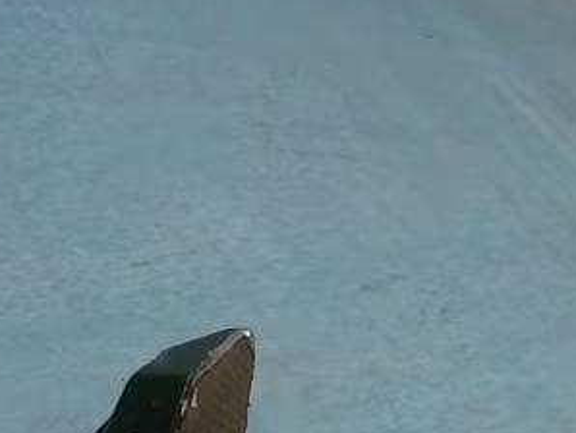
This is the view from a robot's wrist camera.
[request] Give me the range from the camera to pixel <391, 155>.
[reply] Close to 22.4 cm.
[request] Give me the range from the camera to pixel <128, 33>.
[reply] Close to 21.7 cm.
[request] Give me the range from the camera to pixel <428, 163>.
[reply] Close to 23.0 cm.
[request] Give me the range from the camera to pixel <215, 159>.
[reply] Close to 18.8 cm.
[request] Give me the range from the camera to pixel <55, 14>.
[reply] Close to 20.9 cm.
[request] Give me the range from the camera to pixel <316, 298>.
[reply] Close to 16.3 cm.
